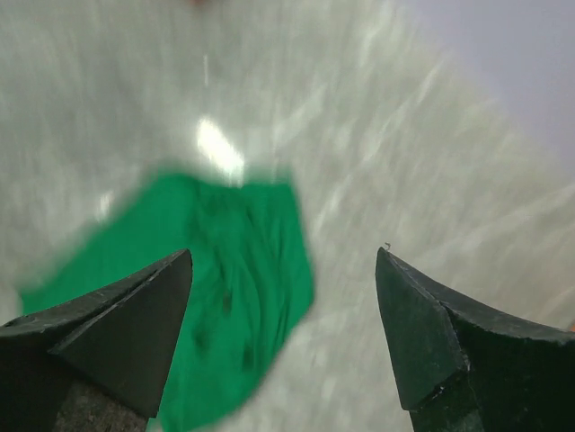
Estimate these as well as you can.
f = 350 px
Input: depth of the spot at pixel [260, 19]
Output: around 518 millimetres
Input: How far away does the spot at pixel [427, 337] sit from the point where this was shot?
Output: around 90 millimetres
Input: Report the depth value at the spot at pixel [297, 210].
Output: around 461 millimetres
